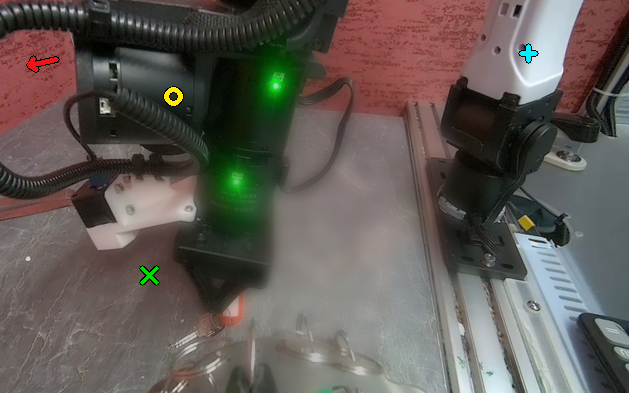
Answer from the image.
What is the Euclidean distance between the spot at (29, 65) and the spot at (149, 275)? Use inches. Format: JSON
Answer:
{"value_in": 22.4}
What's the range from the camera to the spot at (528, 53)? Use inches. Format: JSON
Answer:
{"value_in": 11.9}
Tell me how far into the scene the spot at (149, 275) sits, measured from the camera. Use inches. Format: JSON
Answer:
{"value_in": 12.6}
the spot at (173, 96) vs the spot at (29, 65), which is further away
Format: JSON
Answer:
{"value": "spot at (29, 65)"}
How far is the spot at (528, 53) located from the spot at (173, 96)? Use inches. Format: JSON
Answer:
{"value_in": 11.3}
